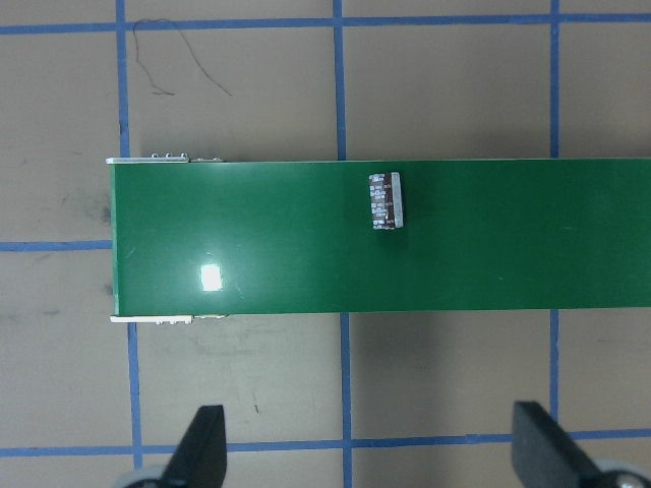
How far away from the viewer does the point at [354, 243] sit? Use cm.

46.5 cm from the camera.

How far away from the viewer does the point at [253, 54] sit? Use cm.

52.4 cm from the camera.

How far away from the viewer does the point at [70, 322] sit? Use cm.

53.4 cm from the camera.

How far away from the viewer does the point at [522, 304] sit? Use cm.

47.0 cm from the camera.

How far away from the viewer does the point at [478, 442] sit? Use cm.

54.5 cm from the camera.

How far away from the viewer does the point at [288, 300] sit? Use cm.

46.7 cm from the camera.

